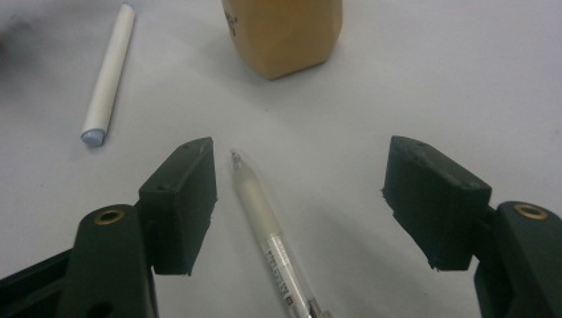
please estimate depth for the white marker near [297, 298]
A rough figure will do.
11cm

